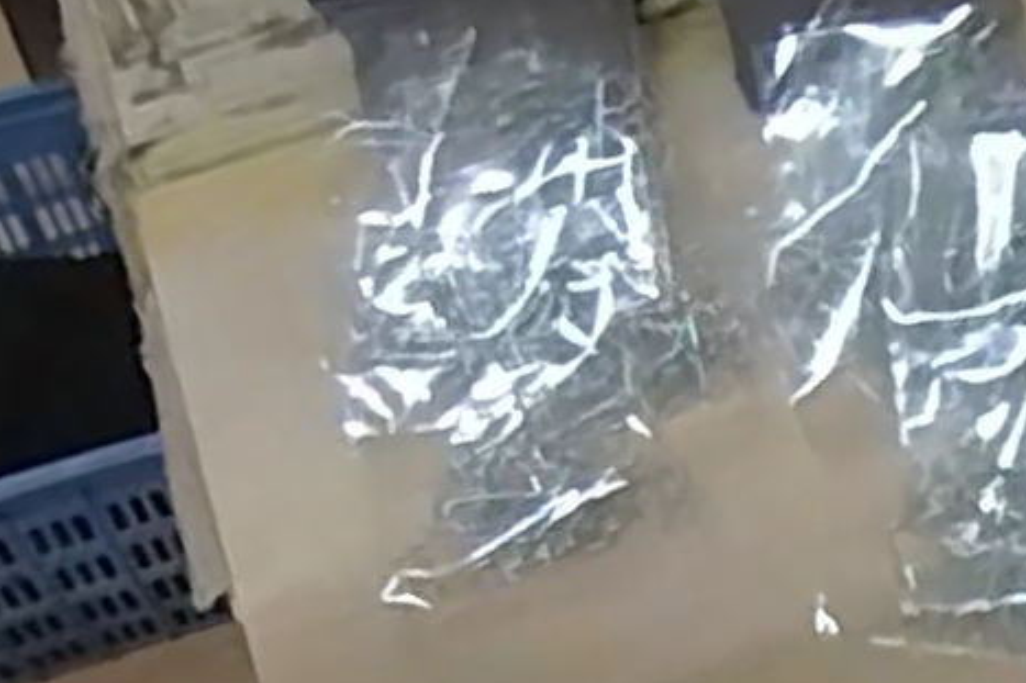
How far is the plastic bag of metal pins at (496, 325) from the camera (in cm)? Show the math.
Endpoints: (456, 41), (569, 558)
True size ≈ 16.4 cm
Apparent size = √((569 − 456)² + (558 − 41)²) = 529 px
Focal length ≈ 1560 px
Depth = focal length × true size / apparent size = 1560 × 16.4 / 529 = 48.4 cm
